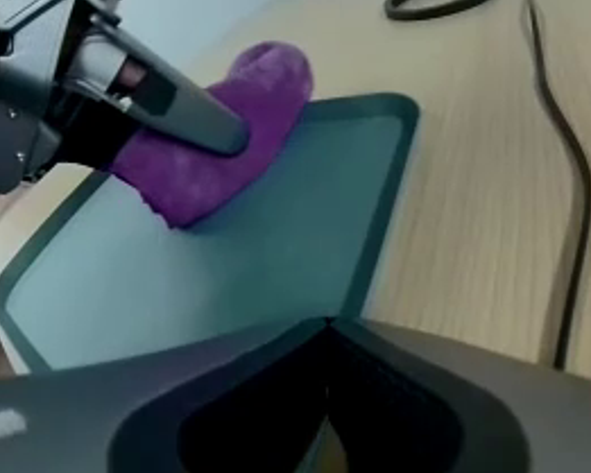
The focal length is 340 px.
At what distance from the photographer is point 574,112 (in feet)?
0.466

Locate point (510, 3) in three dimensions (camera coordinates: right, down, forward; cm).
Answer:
(21.2, -22.4, 24.4)

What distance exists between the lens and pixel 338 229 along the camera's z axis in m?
0.172

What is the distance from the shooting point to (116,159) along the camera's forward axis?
0.182 m

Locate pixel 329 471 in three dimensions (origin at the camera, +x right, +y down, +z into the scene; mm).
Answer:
(10, 89, 121)

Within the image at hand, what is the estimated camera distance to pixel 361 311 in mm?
139

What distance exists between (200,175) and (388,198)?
0.352ft

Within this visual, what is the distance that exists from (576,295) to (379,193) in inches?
4.06

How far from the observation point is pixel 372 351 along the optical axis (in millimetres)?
92

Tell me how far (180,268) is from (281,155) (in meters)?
0.102

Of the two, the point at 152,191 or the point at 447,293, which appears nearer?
the point at 447,293

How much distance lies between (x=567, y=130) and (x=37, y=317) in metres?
0.380

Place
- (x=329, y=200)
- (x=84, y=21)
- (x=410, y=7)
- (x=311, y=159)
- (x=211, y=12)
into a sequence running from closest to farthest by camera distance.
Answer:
(x=84, y=21)
(x=329, y=200)
(x=311, y=159)
(x=410, y=7)
(x=211, y=12)

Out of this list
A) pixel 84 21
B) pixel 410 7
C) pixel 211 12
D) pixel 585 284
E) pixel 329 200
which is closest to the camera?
pixel 585 284

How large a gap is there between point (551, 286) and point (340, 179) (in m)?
0.123

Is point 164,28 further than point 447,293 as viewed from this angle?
Yes

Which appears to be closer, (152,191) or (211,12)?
(152,191)

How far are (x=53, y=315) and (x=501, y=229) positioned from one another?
29.6 cm

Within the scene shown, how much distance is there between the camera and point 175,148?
0.603ft

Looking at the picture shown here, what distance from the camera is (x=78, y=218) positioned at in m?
0.322

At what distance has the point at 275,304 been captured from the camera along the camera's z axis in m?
0.161

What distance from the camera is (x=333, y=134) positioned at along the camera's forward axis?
8.91 inches

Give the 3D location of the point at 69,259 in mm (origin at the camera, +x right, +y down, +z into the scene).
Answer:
(-196, 26, 279)
